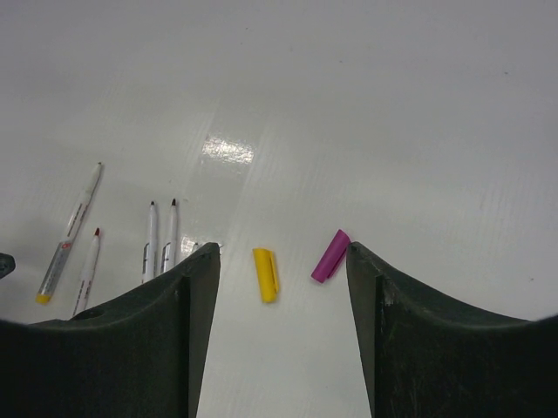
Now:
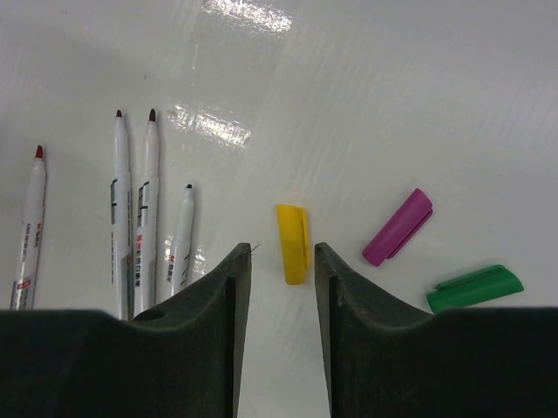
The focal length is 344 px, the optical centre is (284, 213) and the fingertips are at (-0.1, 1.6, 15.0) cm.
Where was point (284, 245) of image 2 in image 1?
[259, 274]
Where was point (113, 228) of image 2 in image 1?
[144, 276]
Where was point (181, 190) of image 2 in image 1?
[191, 247]
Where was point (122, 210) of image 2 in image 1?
[150, 263]
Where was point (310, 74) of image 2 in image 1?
[268, 178]
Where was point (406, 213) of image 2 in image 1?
[335, 246]
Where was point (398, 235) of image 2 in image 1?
[332, 260]
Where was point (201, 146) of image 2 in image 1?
[204, 220]
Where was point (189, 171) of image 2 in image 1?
[196, 236]
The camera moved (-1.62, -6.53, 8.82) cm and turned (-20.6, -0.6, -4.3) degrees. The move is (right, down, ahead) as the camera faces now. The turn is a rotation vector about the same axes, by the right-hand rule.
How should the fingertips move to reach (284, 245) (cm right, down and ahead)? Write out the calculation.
Same point in image 1: (259, 274)
Lens distortion: small
With the camera's turn undone = (259, 274) rotated by (20.6, 0.6, 4.3) degrees = (263, 147)
Disparity in y = 147 − 245 = -98 px
Pixels from centre = 147 − 213 = -66 px
Depth = (focal length × move down − pixels from centre × move ahead) ÷ disparity = (344 × (-6.53) − (-66) × 8.82) ÷ (-98) = (-2246.32 − (-582.12)) ÷ (-98) = -1664.2 ÷ (-98) = 17.0 cm
Right of the camera = (x − centre x) × depth ÷ focal length = (284 − 284) × 17.0 ÷ 344 = 0.0 cm
Down from the camera = (y − centre y) × depth ÷ focal length = (245 − 213) × 17.0 ÷ 344 = 1.6 cm
From the fingertips = (right, down, depth) − fingertips = (0.0, 1.6, 17.0) − (-0.1, 1.6, 15.0) = (0.1, 0.0, 2.0) cm
Would closing now pinch that exact spot? maybe
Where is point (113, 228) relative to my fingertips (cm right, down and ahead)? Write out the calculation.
Same point in image 1: (144, 276)
Lens distortion: small
With the camera's turn undone = (144, 276) rotated by (20.6, 0.6, 4.3) degrees = (148, 140)
Disparity in y = 140 − 228 = -88 px
Pixels from centre = 140 − 213 = -73 px
Depth = (focal length × move down − pixels from centre × move ahead) ÷ disparity = (344 × (-6.53) − (-73) × 8.82) ÷ (-88) = (-2246.32 − (-643.86)) ÷ (-88) = -1602.46 ÷ (-88) = 18.2 cm
Right of the camera = (x − centre x) × depth ÷ focal length = (113 − 284) × 18.2 ÷ 344 = -9.0 cm
Down from the camera = (y − centre y) × depth ÷ focal length = (228 − 213) × 18.2 ÷ 344 = 0.8 cm
From the fingertips = (right, down, depth) − fingertips = (-9.0, 0.8, 18.2) − (-0.1, 1.6, 15.0) = (-8.9, -0.8, 3.2) cm
Would closing now pinch that exact spot? no
